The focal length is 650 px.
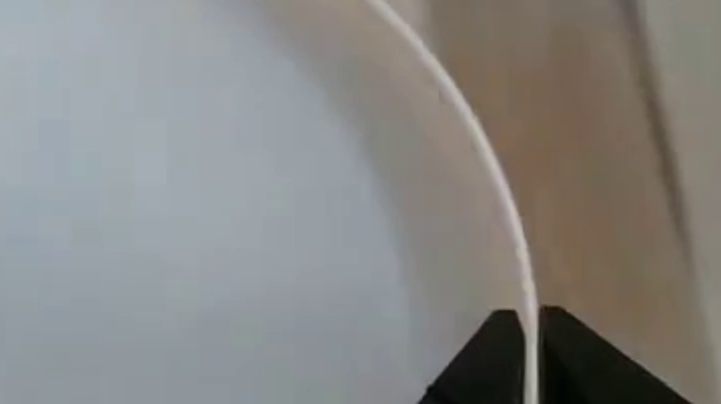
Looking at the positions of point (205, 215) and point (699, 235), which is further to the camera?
point (205, 215)

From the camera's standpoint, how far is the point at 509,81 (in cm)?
13.6

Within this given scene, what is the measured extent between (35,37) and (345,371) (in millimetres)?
96

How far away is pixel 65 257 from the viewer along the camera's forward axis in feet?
0.513

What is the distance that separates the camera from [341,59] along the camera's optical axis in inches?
5.48

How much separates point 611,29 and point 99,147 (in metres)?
0.112

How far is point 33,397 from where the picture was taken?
159 millimetres

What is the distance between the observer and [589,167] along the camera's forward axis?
132 mm

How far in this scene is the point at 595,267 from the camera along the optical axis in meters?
0.134

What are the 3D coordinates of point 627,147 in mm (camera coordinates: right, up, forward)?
(55, 12, 129)

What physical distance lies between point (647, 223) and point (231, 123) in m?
0.091

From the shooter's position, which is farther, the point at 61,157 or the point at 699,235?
the point at 61,157

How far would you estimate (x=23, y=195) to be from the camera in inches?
6.15

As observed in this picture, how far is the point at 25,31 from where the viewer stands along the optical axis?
15.0cm

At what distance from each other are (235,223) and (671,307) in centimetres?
9.6

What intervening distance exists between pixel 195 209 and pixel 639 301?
98mm

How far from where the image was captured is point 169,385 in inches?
6.00

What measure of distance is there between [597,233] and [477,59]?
0.148ft

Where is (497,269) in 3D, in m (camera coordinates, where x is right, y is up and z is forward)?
(0.029, -0.014, 0.133)

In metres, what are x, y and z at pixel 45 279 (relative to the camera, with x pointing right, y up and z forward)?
(-0.069, -0.017, 0.157)
